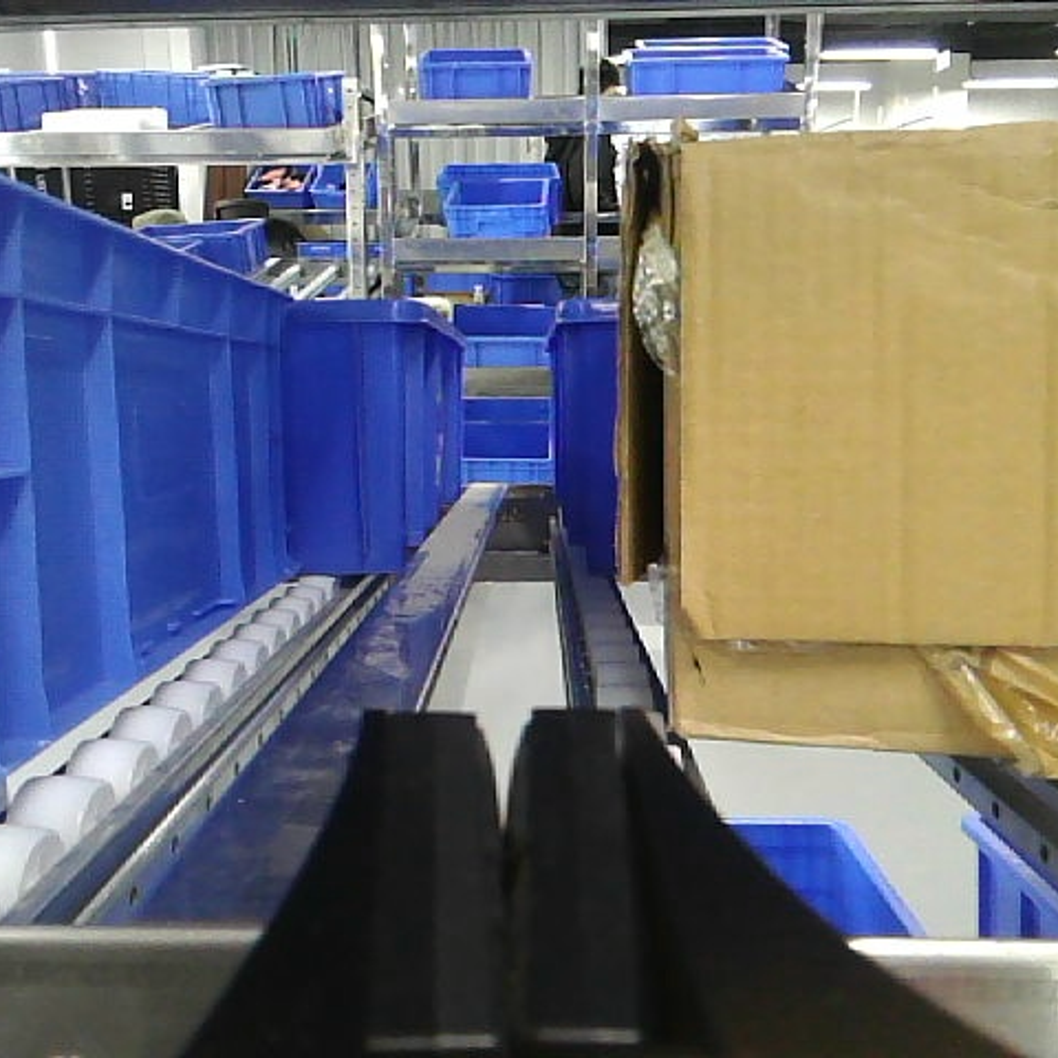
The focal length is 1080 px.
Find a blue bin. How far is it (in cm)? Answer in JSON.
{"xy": [587, 325], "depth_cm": 65.5}
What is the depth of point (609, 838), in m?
0.09
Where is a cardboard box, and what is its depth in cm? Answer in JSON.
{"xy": [926, 419], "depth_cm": 32.5}
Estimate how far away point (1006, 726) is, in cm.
32.1
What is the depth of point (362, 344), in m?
0.66
